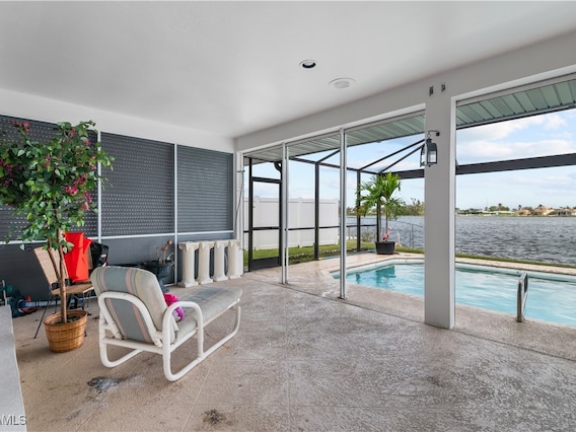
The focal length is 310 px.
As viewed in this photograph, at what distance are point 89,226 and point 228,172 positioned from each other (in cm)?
262

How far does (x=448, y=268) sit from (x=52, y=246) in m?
3.86

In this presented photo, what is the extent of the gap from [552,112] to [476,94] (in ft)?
5.16

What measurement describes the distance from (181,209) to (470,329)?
14.9 ft

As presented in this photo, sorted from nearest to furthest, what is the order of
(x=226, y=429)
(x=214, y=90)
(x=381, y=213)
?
(x=226, y=429) → (x=214, y=90) → (x=381, y=213)

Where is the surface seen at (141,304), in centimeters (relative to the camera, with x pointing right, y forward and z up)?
(-103, 215, -62)

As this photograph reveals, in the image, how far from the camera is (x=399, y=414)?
6.39 feet

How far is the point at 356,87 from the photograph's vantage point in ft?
12.3

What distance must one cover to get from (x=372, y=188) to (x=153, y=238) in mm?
4371

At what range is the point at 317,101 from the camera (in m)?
4.20

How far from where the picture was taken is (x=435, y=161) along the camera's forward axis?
327 centimetres

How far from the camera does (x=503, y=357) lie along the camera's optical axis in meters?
2.73

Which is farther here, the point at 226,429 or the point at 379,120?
the point at 379,120

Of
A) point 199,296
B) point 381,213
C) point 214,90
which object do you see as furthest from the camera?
point 381,213

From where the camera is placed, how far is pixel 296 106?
4.38 meters

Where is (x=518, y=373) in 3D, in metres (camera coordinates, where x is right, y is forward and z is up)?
(1.81, 2.46, -1.24)

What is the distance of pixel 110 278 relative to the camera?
88.7 inches

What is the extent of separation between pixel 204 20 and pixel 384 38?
4.98ft

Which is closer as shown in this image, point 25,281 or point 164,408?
point 164,408

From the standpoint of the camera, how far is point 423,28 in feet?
8.40

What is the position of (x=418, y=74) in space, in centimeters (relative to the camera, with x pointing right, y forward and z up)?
(142, 339, 154)

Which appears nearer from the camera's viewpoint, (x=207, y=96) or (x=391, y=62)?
(x=391, y=62)

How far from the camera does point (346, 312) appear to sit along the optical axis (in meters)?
3.93
